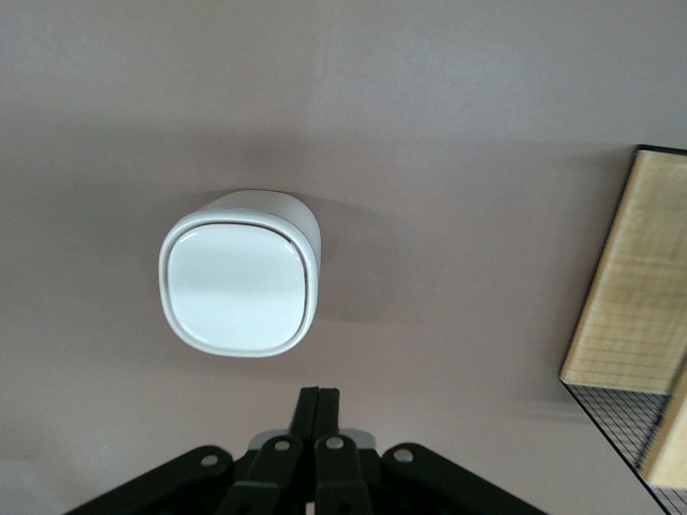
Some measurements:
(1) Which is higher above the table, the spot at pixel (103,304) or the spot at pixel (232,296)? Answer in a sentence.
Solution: The one that's higher is the spot at pixel (232,296).
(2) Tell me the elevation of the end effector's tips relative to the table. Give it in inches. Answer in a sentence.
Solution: To bring its tips level with the table, the hand must descend 12.9 inches.
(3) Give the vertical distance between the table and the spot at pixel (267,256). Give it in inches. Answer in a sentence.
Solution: Measured up from the table, the spot at pixel (267,256) is at 5.5 inches.
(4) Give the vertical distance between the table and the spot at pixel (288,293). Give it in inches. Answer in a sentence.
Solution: The spot at pixel (288,293) is 5.5 inches above the table.
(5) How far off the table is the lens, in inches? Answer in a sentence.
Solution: The camera is 18.0 inches above the table.
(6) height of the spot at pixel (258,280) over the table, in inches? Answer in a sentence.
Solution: The spot at pixel (258,280) is 5.5 inches above the table.
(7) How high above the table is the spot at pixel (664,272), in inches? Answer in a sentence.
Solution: The spot at pixel (664,272) is 0.8 inches above the table.
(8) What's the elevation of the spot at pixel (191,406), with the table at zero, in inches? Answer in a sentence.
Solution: Relative to the table, the height of the spot at pixel (191,406) is 0.0 inches.
